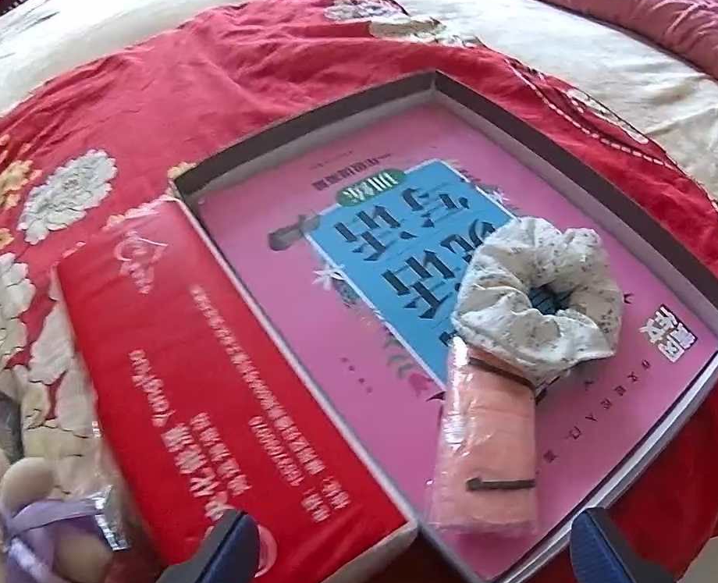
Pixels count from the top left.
**Question:** Work out whether point (156, 532) or point (26, 358) is the more distant one.
**Answer:** point (26, 358)

**Question:** Between point (343, 40) and point (259, 165), which is at greater depth?
**Answer:** point (343, 40)

**Question:** how much farther is point (563, 577) compared to point (248, 507)
No need to be exact.
**Answer:** 5 cm

